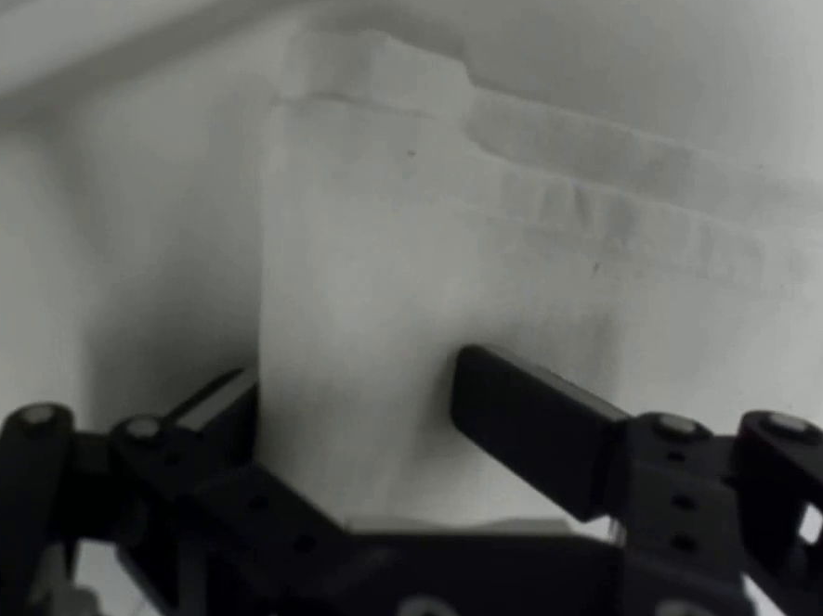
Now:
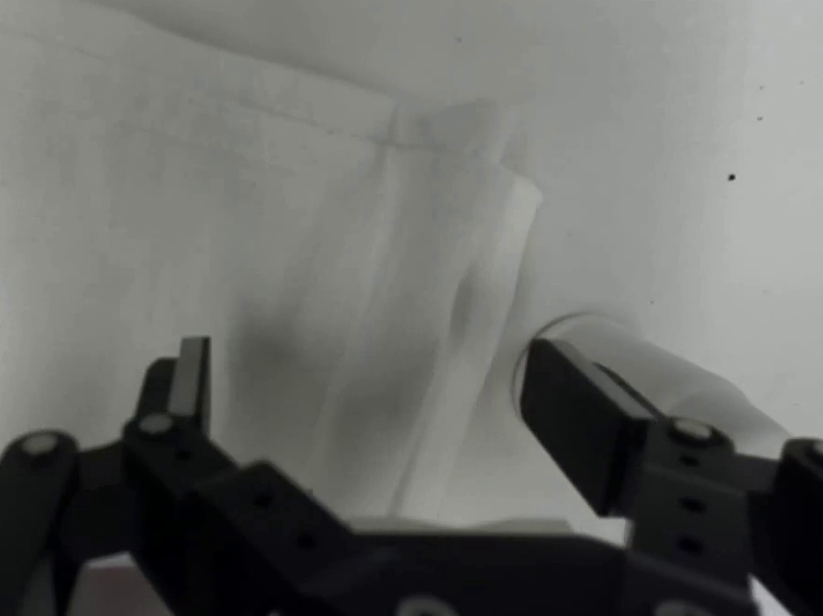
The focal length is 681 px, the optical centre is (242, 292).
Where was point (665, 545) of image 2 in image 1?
on the gripper
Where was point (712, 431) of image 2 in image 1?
on the gripper
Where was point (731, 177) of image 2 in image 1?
out of view
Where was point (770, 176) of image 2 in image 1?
out of view
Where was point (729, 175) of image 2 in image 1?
out of view
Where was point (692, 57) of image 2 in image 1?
out of view
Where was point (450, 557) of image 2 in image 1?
on the gripper
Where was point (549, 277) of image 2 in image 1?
out of view
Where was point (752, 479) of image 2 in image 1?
on the gripper
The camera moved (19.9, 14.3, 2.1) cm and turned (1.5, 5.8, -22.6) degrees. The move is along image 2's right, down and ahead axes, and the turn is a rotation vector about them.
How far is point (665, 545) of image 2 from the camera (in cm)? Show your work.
Match in image 1: it moves with the camera, so can't triangulate
Estimated depth ≈ 8.7 cm
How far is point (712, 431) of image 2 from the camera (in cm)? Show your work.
Match in image 1: it moves with the camera, so can't triangulate
Estimated depth ≈ 12.0 cm
